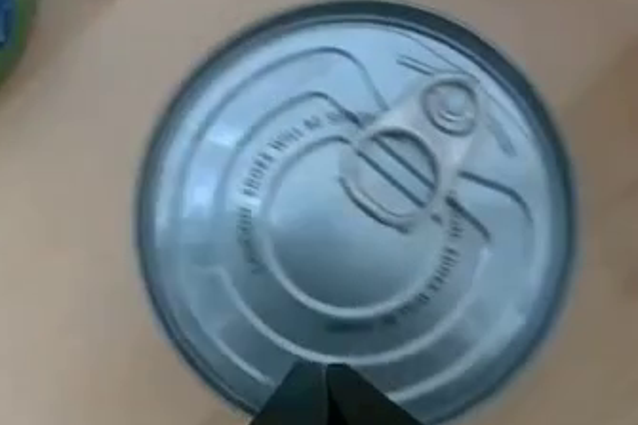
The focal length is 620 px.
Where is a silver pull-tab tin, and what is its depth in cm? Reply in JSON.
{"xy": [357, 210], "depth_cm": 12.2}
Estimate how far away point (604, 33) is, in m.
0.152
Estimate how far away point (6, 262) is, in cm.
15.4
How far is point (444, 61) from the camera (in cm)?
12.1
